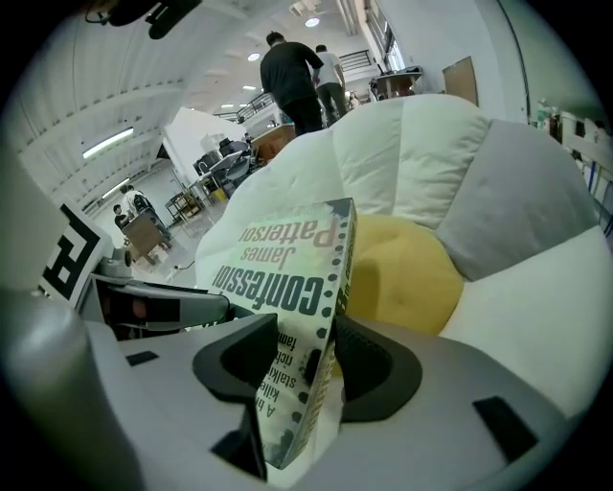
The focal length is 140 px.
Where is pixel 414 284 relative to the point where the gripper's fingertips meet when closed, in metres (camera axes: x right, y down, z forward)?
(0.154, 0.001, 0.062)

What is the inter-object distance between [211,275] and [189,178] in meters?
4.344

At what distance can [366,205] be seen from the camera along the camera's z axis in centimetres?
35.4

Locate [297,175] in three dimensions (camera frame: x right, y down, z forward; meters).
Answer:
(-0.028, -0.203, 0.403)

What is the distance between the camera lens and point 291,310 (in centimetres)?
10.7

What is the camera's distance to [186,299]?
0.097 m

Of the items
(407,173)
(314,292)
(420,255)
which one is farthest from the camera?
(407,173)

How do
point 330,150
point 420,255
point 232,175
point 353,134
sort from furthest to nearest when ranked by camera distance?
1. point 232,175
2. point 330,150
3. point 353,134
4. point 420,255

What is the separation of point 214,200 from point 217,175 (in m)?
0.766

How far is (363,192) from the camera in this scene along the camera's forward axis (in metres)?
0.352

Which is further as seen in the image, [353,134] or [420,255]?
[353,134]

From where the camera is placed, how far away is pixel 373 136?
30.6 centimetres

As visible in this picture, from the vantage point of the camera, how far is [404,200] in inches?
11.49

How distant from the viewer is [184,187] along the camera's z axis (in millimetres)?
3185

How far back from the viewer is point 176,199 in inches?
135.20

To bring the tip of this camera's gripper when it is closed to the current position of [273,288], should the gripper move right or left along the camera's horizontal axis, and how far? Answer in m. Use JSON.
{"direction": "left", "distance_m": 0.022}

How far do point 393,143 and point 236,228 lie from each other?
45.3cm

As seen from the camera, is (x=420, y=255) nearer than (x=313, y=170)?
Yes

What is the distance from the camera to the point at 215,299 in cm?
12.2

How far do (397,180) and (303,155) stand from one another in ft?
0.901

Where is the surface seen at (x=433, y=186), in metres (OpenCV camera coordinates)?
(0.257, -0.118, 0.226)

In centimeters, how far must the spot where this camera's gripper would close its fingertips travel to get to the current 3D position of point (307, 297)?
1.5

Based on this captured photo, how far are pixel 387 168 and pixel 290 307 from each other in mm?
375

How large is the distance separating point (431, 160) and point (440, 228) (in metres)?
0.140

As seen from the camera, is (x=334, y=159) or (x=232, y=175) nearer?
(x=334, y=159)

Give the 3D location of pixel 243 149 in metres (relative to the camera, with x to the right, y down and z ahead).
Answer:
(-1.383, -2.103, 2.696)
